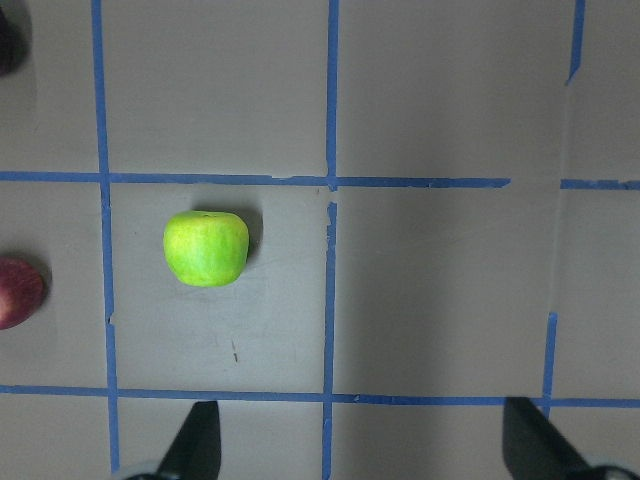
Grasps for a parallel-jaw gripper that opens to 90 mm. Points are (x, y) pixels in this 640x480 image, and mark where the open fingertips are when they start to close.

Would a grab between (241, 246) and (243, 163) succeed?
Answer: No

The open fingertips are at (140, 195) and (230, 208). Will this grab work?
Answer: No

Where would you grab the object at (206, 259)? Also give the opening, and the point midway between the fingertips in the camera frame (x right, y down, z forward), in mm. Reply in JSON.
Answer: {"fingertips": [[159, 244], [252, 251]], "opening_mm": 90, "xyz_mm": [-113, 6, 450]}

